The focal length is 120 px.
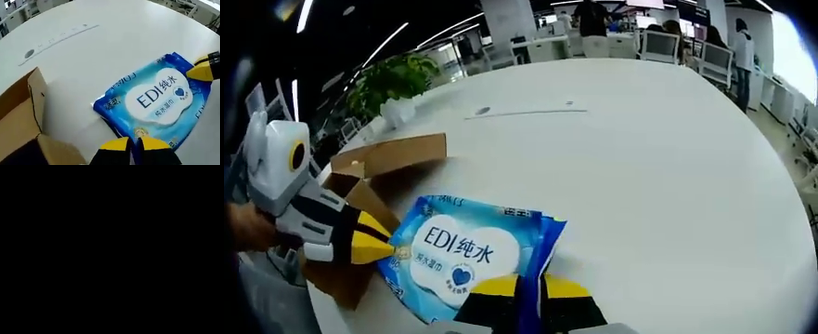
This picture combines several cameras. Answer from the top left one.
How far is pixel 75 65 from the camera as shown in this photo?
0.816 ft

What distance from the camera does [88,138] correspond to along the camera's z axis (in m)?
0.155

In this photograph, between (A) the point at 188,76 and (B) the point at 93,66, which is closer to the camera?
(A) the point at 188,76

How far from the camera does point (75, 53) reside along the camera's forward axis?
10.76 inches

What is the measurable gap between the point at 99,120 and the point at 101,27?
11.36 inches

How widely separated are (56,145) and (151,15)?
1.639 feet

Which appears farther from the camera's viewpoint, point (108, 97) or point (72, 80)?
point (72, 80)

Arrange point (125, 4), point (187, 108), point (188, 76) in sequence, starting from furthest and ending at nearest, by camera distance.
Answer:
point (125, 4) → point (188, 76) → point (187, 108)

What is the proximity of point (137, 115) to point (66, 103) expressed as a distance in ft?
0.407

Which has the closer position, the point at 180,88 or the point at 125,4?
the point at 180,88

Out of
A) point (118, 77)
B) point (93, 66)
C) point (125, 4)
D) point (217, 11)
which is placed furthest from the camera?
point (217, 11)

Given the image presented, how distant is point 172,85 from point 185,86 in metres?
0.022

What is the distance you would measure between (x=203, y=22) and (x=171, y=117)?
8.410 ft

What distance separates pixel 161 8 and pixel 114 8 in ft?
0.801

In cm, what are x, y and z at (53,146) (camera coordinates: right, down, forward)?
(-5.2, 5.4, 8.5)

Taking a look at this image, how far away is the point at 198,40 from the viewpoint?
0.952 ft

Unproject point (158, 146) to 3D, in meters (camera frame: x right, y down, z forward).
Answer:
(0.038, 0.054, 0.082)

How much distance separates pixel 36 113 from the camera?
0.289 ft

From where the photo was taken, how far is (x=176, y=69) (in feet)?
0.575

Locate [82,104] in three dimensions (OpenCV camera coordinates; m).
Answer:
(-0.046, 0.035, 0.190)

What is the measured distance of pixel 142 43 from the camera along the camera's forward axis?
11.01 inches

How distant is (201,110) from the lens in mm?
129

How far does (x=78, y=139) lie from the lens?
0.155m
